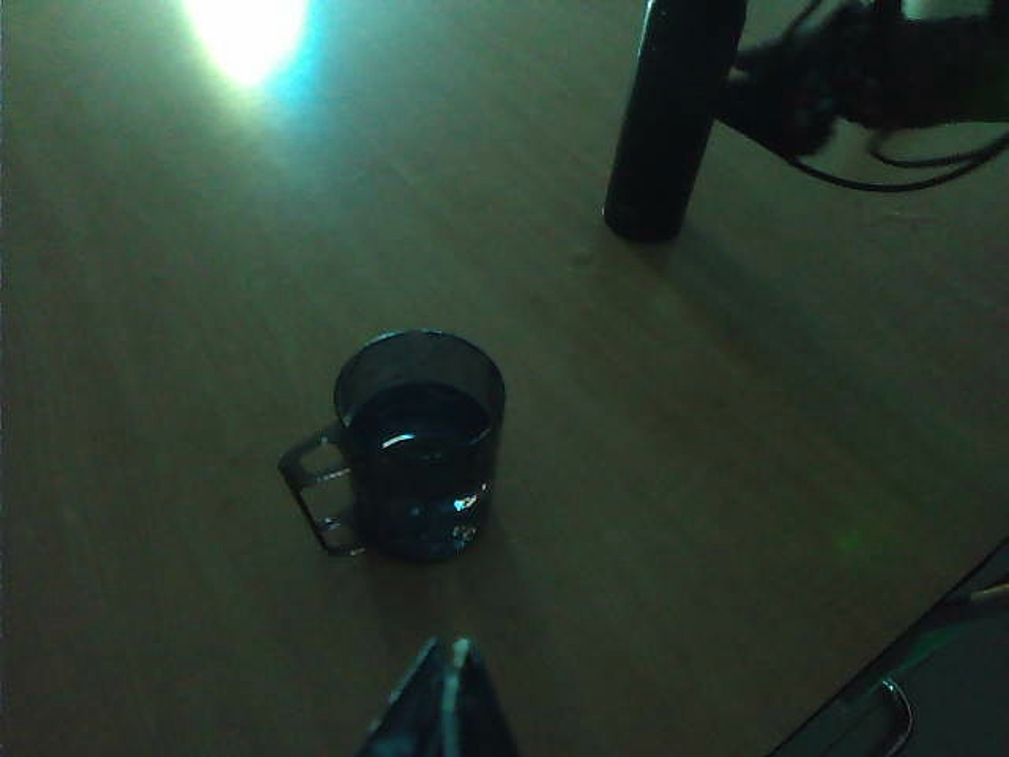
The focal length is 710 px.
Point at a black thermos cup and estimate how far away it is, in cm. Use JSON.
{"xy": [662, 126], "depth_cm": 48.8}
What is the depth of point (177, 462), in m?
0.390
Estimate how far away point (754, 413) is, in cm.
45.7
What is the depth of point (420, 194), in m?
0.562
